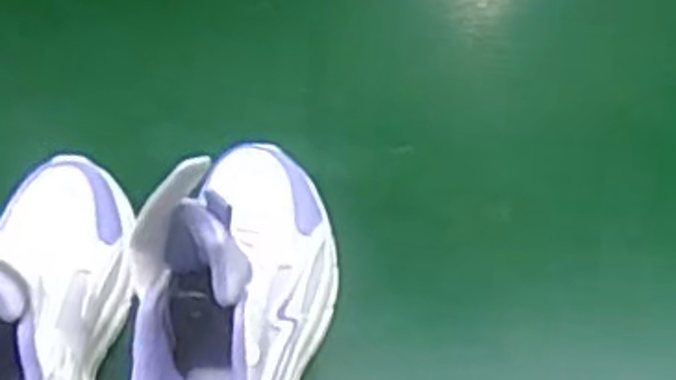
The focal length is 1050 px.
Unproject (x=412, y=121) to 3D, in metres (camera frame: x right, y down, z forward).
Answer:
(0.052, -0.048, 0.743)

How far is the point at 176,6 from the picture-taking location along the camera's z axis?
859 mm

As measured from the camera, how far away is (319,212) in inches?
26.72

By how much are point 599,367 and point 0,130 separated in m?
0.460

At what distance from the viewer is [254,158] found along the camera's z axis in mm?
683

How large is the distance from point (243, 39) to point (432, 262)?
254 mm

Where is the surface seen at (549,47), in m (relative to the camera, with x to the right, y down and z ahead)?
(0.150, -0.102, 0.749)

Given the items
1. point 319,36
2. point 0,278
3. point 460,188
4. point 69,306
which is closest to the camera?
point 0,278

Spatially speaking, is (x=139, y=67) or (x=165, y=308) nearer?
(x=165, y=308)

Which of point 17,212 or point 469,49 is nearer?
point 17,212

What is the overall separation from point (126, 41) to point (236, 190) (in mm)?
246

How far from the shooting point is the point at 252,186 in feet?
2.157

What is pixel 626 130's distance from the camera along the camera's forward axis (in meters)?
0.708

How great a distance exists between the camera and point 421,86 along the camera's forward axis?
756 millimetres

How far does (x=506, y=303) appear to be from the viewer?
2.186ft

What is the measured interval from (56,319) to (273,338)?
123 millimetres

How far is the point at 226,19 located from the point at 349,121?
0.155 meters

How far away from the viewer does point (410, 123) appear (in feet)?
2.436

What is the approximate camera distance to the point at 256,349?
57.9 cm

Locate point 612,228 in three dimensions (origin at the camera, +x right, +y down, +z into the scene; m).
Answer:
(0.180, 0.025, 0.680)

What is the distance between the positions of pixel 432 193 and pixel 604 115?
5.17 inches

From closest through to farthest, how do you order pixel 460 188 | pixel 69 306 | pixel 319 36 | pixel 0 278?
1. pixel 0 278
2. pixel 69 306
3. pixel 460 188
4. pixel 319 36

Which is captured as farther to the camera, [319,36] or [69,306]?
[319,36]
